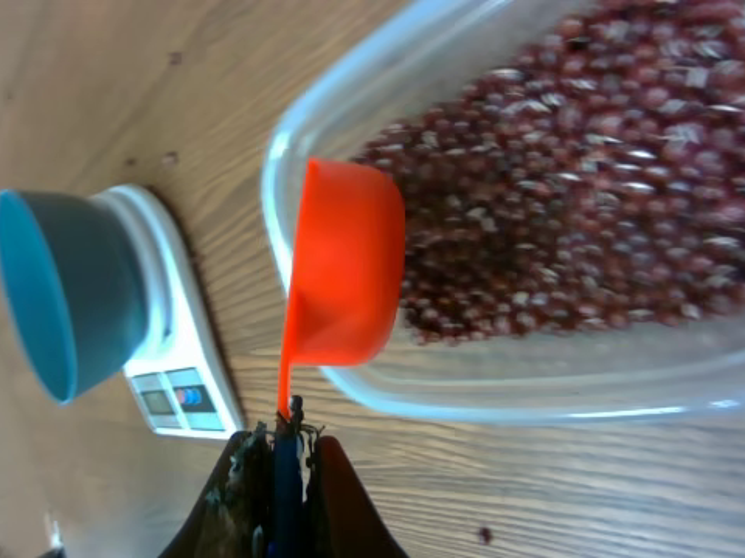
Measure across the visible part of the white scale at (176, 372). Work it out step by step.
Physical size: about 21.2 cm
Opposite edges: (115, 188), (196, 436)
Size in pixels = sqrt((196 - 115)^2 + (436 - 188)^2) = 261 px
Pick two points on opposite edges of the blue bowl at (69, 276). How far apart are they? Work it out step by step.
Physical size: about 13.7 cm
Opposite edges: (41, 192), (104, 379)
Size in pixels = sqrt((104 - 41)^2 + (379 - 192)^2) = 197 px
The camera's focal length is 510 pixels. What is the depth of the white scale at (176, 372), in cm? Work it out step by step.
Depth = focal length * physical size / size in pixels = 510 * 21.2 / 261 = 41.4 cm
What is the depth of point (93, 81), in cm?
45.3
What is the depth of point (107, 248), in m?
0.349
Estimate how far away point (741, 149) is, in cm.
11.9
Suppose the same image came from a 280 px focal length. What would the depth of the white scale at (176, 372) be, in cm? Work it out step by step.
Depth = focal length * physical size / size in pixels = 280 * 21.2 / 261 = 22.7 cm
